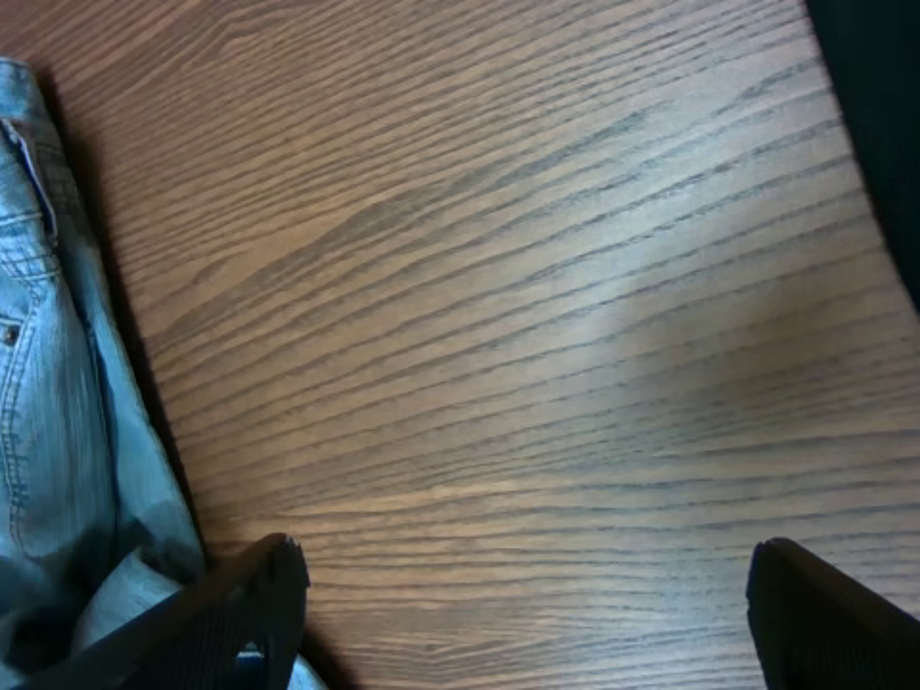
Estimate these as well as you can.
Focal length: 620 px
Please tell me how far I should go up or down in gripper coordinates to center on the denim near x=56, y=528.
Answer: Down: 13.0 cm.
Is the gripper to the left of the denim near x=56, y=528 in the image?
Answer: No.
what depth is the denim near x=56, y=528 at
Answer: 29.2 cm.
